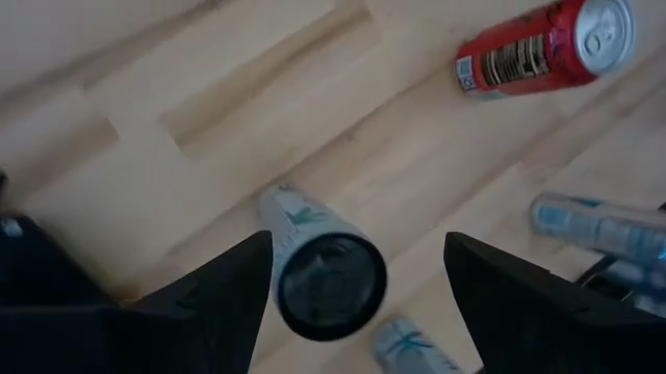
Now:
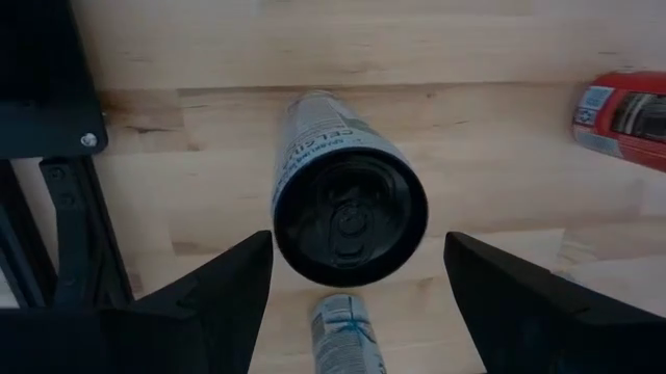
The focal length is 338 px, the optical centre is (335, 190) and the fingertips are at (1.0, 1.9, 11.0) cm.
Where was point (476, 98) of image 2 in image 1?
[385, 118]
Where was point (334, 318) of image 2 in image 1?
[390, 346]
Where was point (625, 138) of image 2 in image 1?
[501, 86]
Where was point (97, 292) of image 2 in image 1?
out of view
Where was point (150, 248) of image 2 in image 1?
out of view
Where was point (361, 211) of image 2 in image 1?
[335, 275]
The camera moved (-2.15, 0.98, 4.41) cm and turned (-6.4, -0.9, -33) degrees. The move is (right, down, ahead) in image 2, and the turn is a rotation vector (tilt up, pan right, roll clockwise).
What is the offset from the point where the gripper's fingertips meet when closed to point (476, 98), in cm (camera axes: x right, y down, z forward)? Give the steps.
In image 1: (385, 118)
Lens distortion: small
Without the rotation = (385, 118) rotated by (6.4, 0.9, 33) degrees = (434, 121)
Parallax in x = 434 - 476 = -42 px
Pixels from centre = 434 - 335 = 99 px
Depth = (focal length · move right - pixels from centre · move ahead) / parallax = (338 · (-2.15) - 99 · 4.41) / (-42) = (-726.7 - 436.59) / (-42) = -1163.29 / (-42) = 27.7 cm
Right of the camera = (x - centre x) · depth / focal length = (476 - 335) · 27.7 / 338 = 11.6 cm
Down from the camera = (y - centre y) · depth / focal length = (98 - 190) · 27.7 / 338 = -7.5 cm
From the fingertips = (right, down, depth) - fingertips = (11.6, -7.5, 27.7) - (1.0, 1.9, 11.0) = (10.6, -9.4, 16.7) cm
Would the fingertips close on that exact spot? no
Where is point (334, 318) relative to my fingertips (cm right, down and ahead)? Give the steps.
In image 1: (390, 346)
Lens distortion: small
Without the rotation = (390, 346) rotated by (6.4, 0.9, 33) degrees = (313, 310)
Parallax in x = 313 - 334 = -21 px
Pixels from centre = 313 - 335 = -22 px
Depth = (focal length · move right - pixels from centre · move ahead) / parallax = (338 · (-2.15) - (-22) · 4.41) / (-21) = (-726.7 - (-97.02)) / (-21) = -629.68 / (-21) = 30.0 cm
Right of the camera = (x - centre x) · depth / focal length = (334 - 335) · 30.0 / 338 = -0.1 cm
Down from the camera = (y - centre y) · depth / focal length = (318 - 190) · 30.0 / 338 = 11.4 cm
From the fingertips = (right, down, depth) - fingertips = (-0.1, 11.4, 30.0) - (1.0, 1.9, 11.0) = (-1.1, 9.5, 19.0) cm
Would the fingertips close on that exact spot? no
